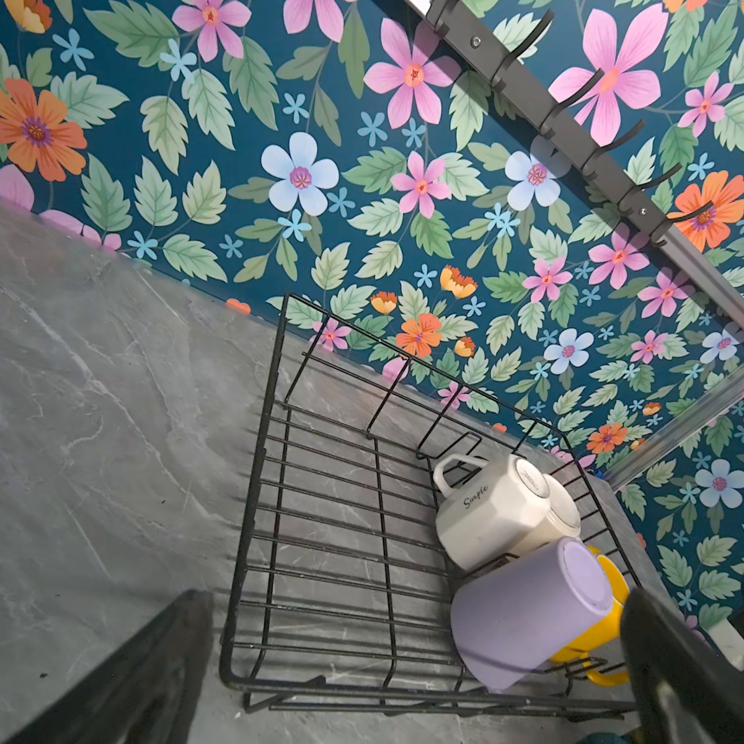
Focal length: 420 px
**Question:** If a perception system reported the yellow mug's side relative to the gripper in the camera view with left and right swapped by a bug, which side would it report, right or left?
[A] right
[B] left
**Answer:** [B]

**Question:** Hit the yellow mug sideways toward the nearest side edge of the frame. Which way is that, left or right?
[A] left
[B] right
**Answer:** [B]

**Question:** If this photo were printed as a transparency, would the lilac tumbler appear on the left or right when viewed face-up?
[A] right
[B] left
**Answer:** [A]

